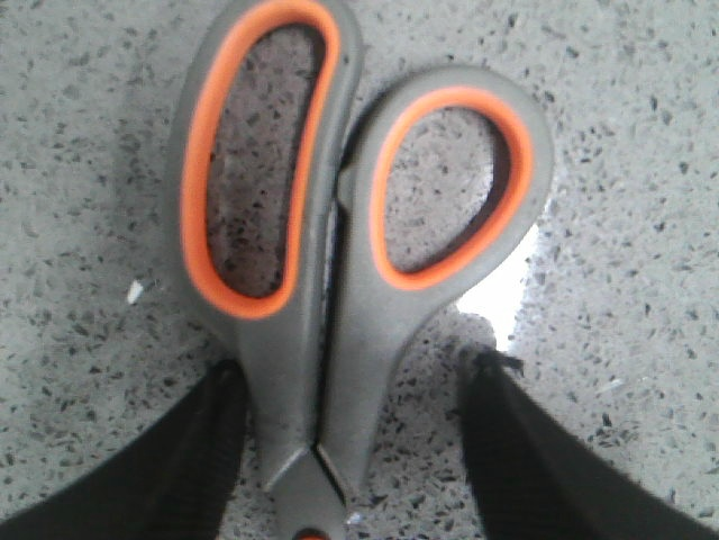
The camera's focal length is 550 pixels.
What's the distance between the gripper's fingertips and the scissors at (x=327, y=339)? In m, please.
The scissors at (x=327, y=339) are 0.015 m away.

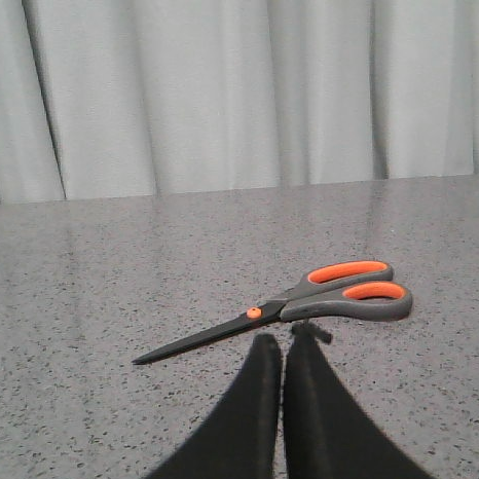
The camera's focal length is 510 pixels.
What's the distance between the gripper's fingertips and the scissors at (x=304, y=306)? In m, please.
The scissors at (x=304, y=306) are 0.225 m away.

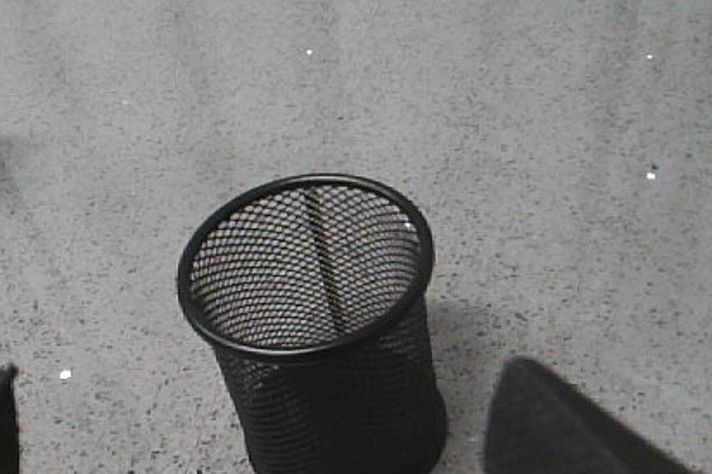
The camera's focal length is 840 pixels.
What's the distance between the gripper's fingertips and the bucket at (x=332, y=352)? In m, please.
The bucket is 0.147 m away.

